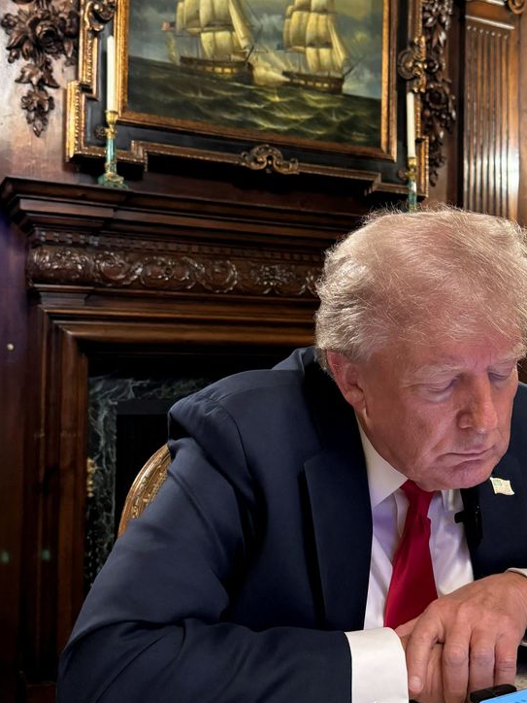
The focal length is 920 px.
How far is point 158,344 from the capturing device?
3916 mm

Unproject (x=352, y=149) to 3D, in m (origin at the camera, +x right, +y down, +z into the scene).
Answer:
(0.43, -0.97, 4.35)

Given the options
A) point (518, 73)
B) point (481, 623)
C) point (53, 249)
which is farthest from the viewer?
point (518, 73)

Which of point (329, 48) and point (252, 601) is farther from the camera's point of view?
point (329, 48)

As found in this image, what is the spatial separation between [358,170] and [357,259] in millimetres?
3009

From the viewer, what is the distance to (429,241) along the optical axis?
4.58 feet

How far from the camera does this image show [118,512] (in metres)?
4.09

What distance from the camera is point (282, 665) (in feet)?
3.71

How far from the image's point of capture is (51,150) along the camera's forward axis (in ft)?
12.7

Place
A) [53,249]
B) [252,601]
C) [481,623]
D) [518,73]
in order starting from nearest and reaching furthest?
1. [481,623]
2. [252,601]
3. [53,249]
4. [518,73]

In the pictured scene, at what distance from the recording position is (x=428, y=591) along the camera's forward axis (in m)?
1.49

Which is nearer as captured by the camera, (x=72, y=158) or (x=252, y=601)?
(x=252, y=601)

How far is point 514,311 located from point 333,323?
0.30 m

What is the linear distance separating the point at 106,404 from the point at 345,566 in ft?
8.94

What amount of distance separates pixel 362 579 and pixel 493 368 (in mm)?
394

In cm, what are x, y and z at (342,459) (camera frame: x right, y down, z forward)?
(13, 18, 149)

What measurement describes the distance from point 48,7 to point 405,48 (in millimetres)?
1726

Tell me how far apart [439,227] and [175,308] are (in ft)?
8.50

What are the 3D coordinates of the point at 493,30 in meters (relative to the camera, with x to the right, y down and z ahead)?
(1.23, -1.72, 4.79)

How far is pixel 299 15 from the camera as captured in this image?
14.0 feet

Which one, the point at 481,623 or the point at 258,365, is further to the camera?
the point at 258,365

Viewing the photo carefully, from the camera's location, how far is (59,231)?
3693 millimetres

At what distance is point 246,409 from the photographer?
5.05 ft
